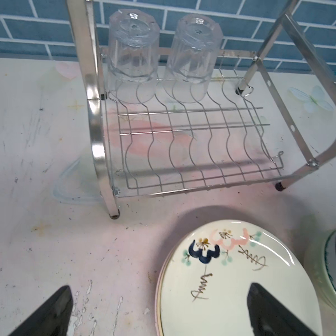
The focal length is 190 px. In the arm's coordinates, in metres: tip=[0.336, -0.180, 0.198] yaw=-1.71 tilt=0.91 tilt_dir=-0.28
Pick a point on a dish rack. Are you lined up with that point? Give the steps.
Dish rack: at (97, 146)
Going straight down, the gripper lands at: (132, 283)
Gap right in the picture ≈ -0.046 m
Gap up in the picture ≈ 0.108 m
Picture right, in the arm's axes = (cos(yaw), sin(yaw)) = (cos(-1.71), sin(-1.71)) = (-0.139, -0.990)
Picture up, in the arm's axes = (-sin(yaw), cos(yaw)) = (0.990, -0.139)
Move = gap right * picture right + gap up * picture up = -0.046 * (-0.139, -0.990) + 0.108 * (0.990, -0.139) = (0.113, 0.031) m
New position = tip + move = (0.336, -0.180) + (0.113, 0.031) = (0.449, -0.149) m
Distance to move = sqrt(0.113^2 + 0.031^2) = 0.117 m
Lined up (within 0.02 m)? 0.117 >= 0.02, so no
